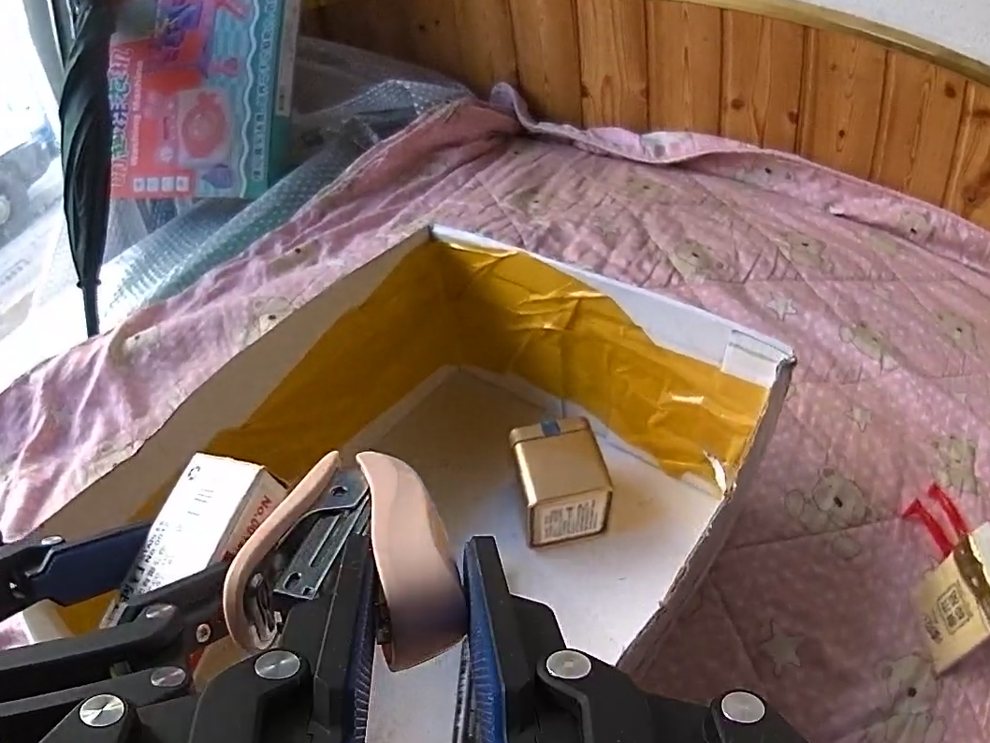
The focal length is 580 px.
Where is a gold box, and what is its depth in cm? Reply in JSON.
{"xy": [558, 482], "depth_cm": 28.2}
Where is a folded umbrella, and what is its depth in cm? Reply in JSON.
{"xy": [85, 92], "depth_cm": 55.7}
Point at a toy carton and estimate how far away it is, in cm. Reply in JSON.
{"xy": [205, 36], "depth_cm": 60.8}
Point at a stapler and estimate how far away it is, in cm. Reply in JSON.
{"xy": [403, 560], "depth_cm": 11.2}
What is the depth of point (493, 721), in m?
0.073
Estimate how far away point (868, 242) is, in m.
0.433
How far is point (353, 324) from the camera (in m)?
0.330
